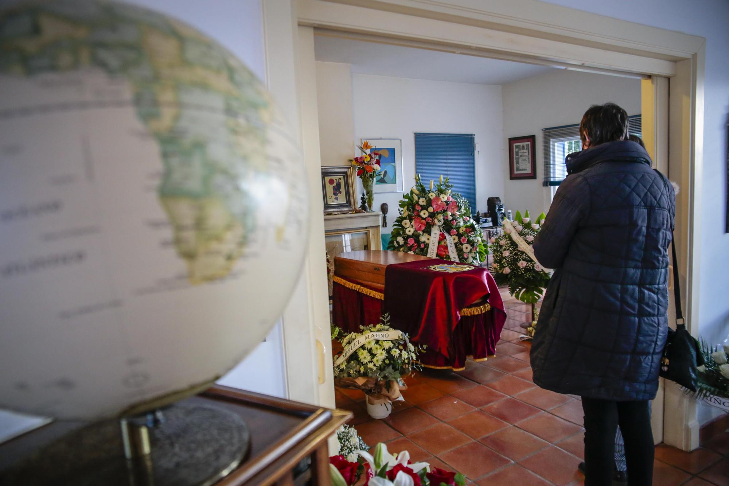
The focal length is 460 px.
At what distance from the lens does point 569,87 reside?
23.9ft

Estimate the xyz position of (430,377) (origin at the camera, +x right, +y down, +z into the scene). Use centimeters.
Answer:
(54, 111, 382)

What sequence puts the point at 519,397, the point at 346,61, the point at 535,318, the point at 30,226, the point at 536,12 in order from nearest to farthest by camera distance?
the point at 30,226 → the point at 536,12 → the point at 519,397 → the point at 535,318 → the point at 346,61

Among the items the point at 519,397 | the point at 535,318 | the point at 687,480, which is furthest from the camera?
the point at 535,318

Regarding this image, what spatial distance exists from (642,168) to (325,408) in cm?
163

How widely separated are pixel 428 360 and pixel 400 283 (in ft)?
2.18

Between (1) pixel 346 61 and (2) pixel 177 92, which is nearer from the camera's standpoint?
(2) pixel 177 92

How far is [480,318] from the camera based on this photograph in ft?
11.9

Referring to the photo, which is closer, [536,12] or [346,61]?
[536,12]

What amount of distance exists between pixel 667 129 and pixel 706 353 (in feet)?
4.38

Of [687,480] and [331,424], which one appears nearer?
[331,424]

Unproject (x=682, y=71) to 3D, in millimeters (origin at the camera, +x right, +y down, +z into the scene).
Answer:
(1728, -934, 2518)

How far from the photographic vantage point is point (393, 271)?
3.66m

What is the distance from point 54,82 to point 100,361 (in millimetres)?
211

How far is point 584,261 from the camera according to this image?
1.75 m

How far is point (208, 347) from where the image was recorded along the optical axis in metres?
0.41

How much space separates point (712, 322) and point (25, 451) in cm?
342

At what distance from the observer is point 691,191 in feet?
8.34

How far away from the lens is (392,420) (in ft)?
10.2

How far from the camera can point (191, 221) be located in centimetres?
37

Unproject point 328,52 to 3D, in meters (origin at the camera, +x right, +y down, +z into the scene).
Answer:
(-0.46, -2.46, 5.98)

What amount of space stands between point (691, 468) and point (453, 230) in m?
2.61

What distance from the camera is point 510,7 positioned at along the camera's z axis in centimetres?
180
